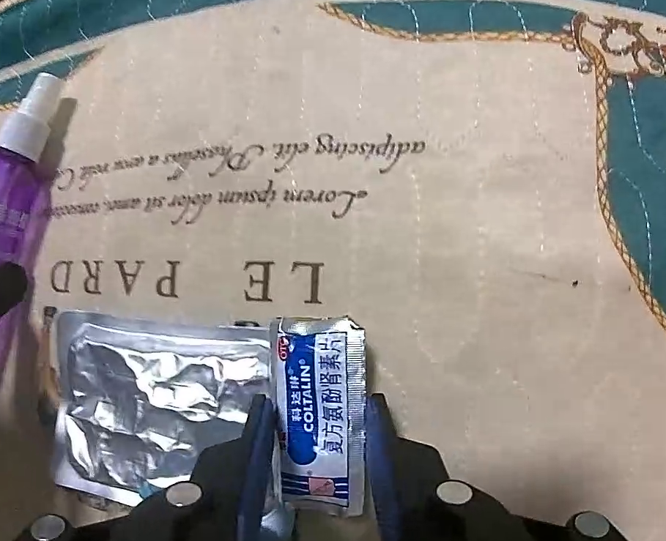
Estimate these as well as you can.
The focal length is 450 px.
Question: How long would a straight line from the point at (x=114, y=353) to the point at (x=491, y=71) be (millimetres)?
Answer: 158 mm

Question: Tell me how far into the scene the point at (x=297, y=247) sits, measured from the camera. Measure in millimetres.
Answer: 138 mm

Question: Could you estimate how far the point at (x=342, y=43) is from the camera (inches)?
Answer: 5.6 in

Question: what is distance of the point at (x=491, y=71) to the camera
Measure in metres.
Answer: 0.132 m

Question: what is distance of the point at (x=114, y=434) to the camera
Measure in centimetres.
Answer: 13.4 cm

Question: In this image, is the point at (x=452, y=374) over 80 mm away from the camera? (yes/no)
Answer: yes

